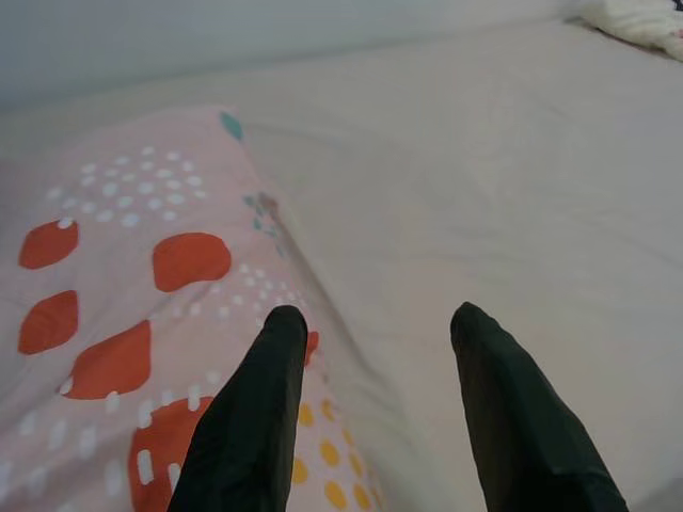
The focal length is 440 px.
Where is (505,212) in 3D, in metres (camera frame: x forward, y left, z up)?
(0.558, -0.207, 0.056)

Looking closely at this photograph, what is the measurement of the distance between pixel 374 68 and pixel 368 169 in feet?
1.037

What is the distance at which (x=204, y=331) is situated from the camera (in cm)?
28.6

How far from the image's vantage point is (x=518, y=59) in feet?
2.810

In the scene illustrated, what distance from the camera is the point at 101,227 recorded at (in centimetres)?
33.5

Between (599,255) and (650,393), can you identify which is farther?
(599,255)

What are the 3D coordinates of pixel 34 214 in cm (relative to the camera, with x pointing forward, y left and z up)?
(34.3, 24.6, 3.3)

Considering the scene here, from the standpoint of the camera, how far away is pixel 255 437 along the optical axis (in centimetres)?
6.4

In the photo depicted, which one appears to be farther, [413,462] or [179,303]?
[413,462]

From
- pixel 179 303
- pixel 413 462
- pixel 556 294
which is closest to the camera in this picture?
pixel 179 303

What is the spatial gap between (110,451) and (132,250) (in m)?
0.150

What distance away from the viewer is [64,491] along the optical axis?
0.692ft

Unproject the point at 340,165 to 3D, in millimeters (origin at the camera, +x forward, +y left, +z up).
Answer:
(619, 5, 129)

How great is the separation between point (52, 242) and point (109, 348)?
115 millimetres

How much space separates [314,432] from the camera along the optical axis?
267mm

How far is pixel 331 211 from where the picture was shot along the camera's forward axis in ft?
1.811

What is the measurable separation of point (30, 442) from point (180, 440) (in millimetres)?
73

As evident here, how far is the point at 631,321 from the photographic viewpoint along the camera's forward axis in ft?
1.479

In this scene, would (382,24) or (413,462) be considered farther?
(382,24)

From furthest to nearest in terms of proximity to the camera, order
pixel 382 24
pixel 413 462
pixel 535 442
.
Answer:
pixel 382 24 > pixel 413 462 > pixel 535 442

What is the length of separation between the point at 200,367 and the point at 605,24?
1092 mm

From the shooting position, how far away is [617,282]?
484 mm

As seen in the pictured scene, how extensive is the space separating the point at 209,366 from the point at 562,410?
0.773 ft
